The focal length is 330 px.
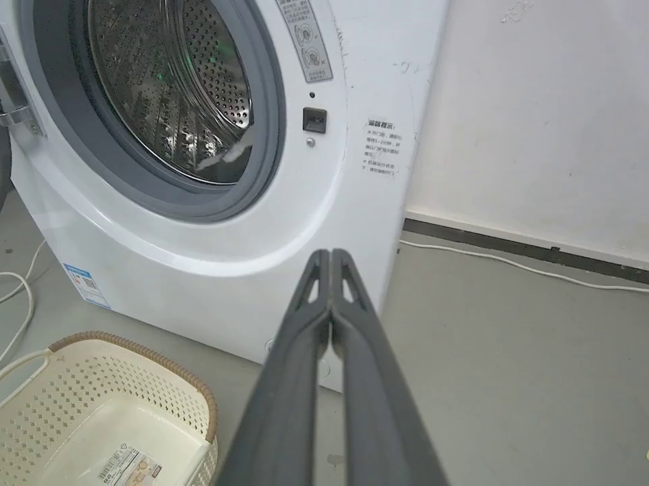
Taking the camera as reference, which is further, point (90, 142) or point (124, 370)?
point (124, 370)

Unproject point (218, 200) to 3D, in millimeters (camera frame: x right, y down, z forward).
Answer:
(-131, -53, 410)

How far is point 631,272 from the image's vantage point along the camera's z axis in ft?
2.60

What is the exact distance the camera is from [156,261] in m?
0.51

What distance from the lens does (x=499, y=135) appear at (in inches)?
28.96

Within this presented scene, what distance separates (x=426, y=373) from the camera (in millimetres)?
633

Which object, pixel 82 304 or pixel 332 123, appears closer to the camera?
pixel 332 123

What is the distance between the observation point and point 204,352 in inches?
25.32

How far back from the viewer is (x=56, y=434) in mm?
497

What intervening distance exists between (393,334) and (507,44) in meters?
0.62

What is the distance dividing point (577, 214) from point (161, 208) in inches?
34.58

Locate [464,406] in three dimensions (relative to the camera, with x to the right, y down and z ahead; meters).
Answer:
(0.248, 0.290, 0.587)

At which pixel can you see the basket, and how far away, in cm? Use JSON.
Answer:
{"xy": [81, 378], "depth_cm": 52.1}

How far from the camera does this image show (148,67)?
422 millimetres

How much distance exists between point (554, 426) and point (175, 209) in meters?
0.71

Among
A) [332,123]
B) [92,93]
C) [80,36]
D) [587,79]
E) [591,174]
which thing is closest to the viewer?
[332,123]

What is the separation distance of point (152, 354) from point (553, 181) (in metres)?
0.87

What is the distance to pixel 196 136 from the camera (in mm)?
465

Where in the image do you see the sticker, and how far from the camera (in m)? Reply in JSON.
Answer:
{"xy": [128, 466], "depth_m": 0.493}
